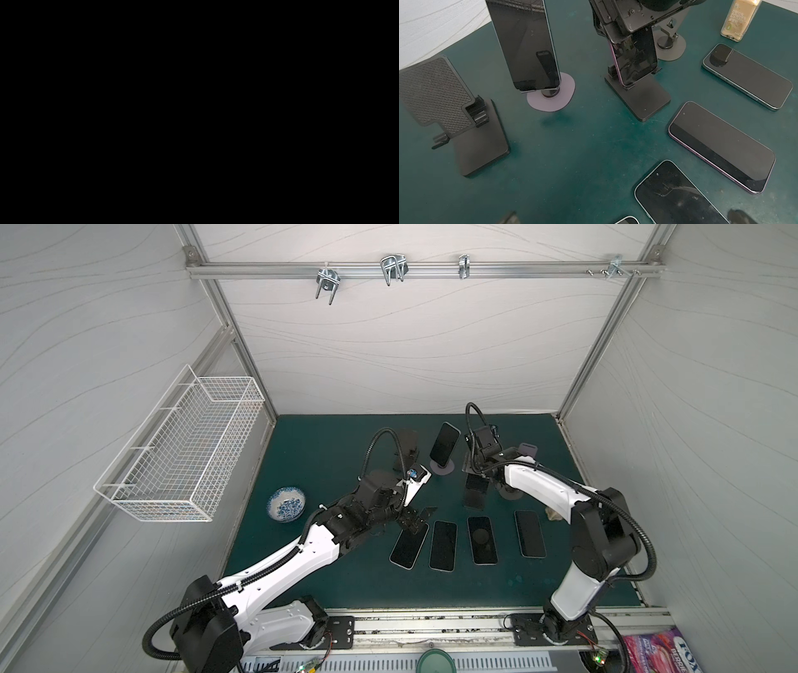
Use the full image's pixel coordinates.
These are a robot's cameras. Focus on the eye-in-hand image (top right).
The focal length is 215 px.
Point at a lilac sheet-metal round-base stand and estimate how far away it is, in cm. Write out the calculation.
Location: (552, 102)
Edges: (533, 107), (575, 82)
Size in pixels = √((575 − 533)² + (107 − 82)²) = 49 px
True size ≈ 8.4 cm
Depth = focal length × true size ÷ size in pixels = 215 × 8.4 ÷ 49 = 36.9 cm
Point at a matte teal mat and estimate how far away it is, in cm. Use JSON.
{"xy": [568, 166], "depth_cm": 31.7}
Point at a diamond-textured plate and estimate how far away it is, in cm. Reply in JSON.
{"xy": [432, 91], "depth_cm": 26.9}
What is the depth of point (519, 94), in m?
0.39
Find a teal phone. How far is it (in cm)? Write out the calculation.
Location: (519, 30)
Edges: (498, 41), (550, 30)
Size in pixels = √((550 − 498)² + (41 − 30)²) = 53 px
True size ≈ 7.0 cm
Depth = focal length × true size ÷ size in pixels = 215 × 7.0 ÷ 53 = 28.4 cm
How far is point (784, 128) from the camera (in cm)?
33.8
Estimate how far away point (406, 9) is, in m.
0.39
